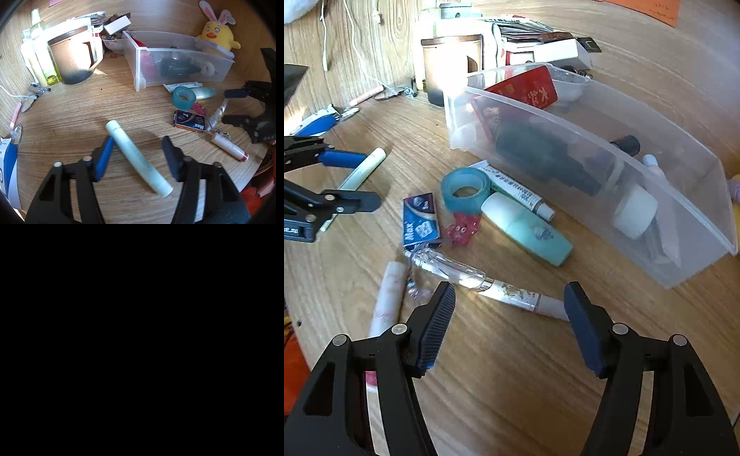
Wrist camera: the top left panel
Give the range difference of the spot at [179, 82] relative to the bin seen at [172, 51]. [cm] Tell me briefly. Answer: Something like 6.2 cm.
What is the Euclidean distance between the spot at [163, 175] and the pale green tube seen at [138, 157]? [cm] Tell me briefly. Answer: The distance is about 3.8 cm.
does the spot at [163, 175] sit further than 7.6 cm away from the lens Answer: Yes
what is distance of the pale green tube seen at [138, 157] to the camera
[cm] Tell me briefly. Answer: Around 10.1 cm.
